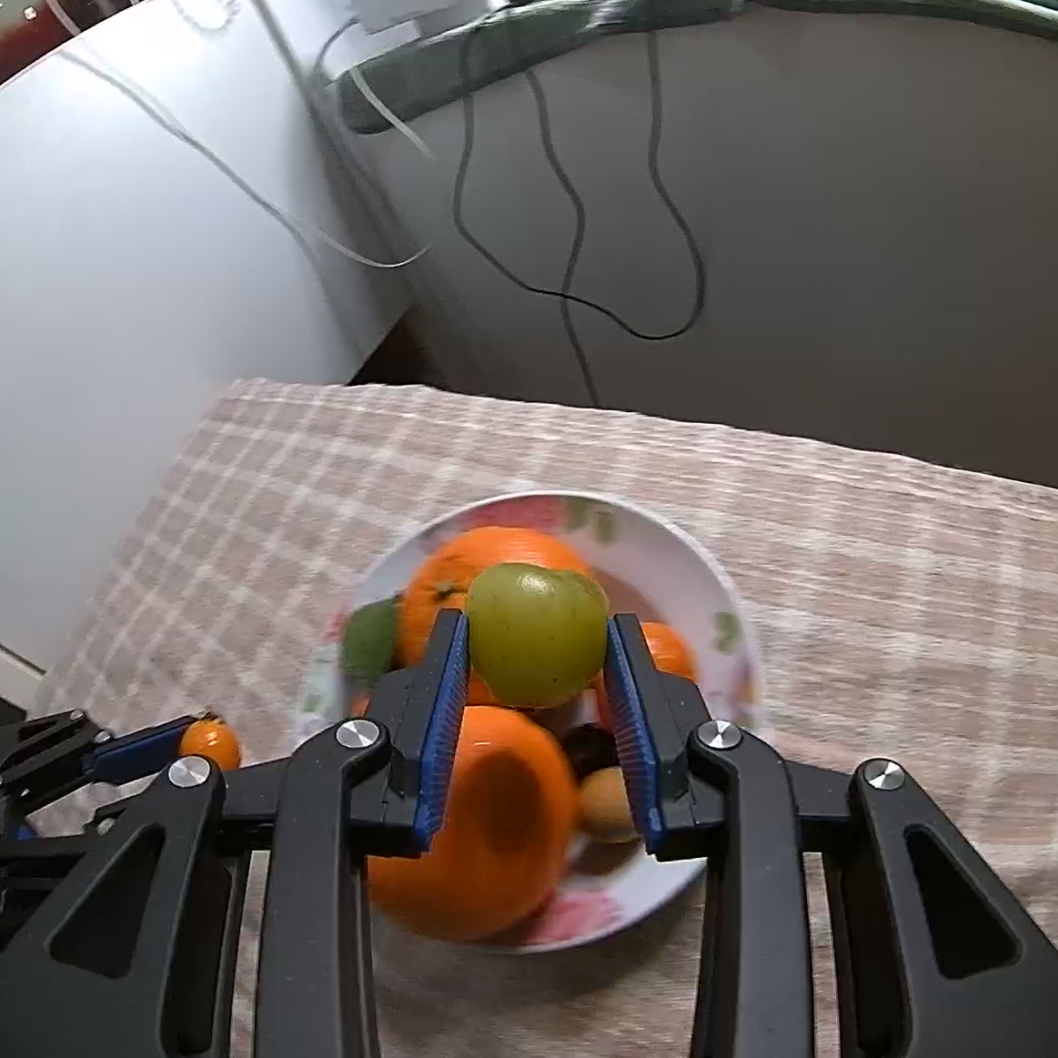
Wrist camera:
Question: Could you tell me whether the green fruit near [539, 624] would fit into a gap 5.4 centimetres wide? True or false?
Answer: true

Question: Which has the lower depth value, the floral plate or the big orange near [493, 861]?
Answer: the big orange

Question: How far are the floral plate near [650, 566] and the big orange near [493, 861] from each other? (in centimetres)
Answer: about 12.2 centimetres

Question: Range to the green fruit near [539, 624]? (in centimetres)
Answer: about 10.9 centimetres

